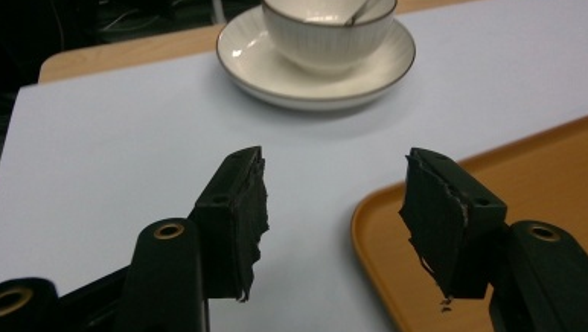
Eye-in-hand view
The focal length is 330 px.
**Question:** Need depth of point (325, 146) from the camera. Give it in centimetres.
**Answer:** 26

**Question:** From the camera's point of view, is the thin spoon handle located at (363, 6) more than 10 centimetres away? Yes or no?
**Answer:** yes

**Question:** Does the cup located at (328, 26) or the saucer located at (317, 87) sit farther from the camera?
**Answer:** saucer

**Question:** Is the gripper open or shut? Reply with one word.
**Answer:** Open

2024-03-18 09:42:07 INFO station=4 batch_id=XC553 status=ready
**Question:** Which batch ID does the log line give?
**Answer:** The batch ID is XC553.

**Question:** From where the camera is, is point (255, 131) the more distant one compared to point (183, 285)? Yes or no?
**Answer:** yes

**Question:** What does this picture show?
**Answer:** It shows a robot gripper's view of a tabletop with a cup on a saucer and part of a tray.

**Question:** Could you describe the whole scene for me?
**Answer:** Two dark gripper fingers reach in over a table with a white surface and a wooden edge. A pale cup sits on a matching dark-rimmed saucer near the back, and part of an orange-brown tray is visible on the right.

